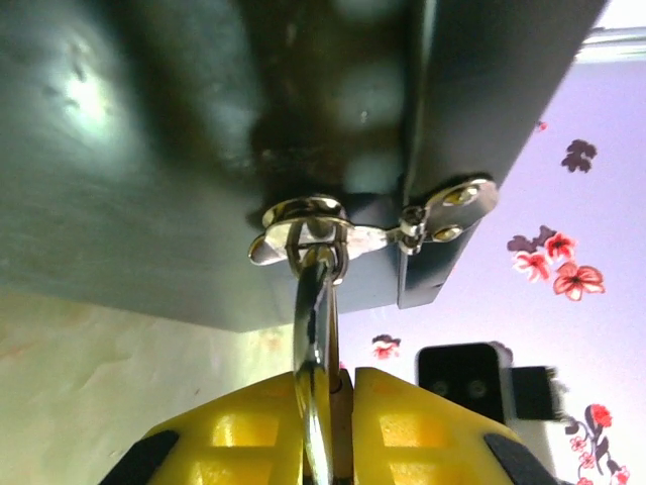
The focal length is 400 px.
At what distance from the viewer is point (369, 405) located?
72 millimetres

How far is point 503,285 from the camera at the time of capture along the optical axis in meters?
0.604

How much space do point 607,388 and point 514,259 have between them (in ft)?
0.708

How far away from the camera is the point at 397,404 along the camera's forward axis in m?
0.072

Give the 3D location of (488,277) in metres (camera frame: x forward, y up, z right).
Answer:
(0.610, -0.054, 0.255)

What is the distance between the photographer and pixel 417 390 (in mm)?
78

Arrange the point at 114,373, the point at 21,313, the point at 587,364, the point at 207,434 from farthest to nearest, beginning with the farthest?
the point at 587,364 > the point at 114,373 > the point at 21,313 > the point at 207,434

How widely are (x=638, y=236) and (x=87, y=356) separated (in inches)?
28.15

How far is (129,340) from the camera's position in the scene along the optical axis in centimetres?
16.6

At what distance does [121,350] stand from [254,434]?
11.5 cm

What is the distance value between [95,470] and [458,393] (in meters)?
0.157

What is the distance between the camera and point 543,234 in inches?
24.03

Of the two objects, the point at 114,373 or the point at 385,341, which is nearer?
the point at 114,373

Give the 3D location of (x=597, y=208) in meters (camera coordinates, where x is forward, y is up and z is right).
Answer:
(0.606, 0.052, 0.422)

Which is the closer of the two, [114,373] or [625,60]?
[114,373]

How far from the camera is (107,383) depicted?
154 millimetres

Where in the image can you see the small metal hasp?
[304, 216]

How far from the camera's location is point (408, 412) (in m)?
0.070
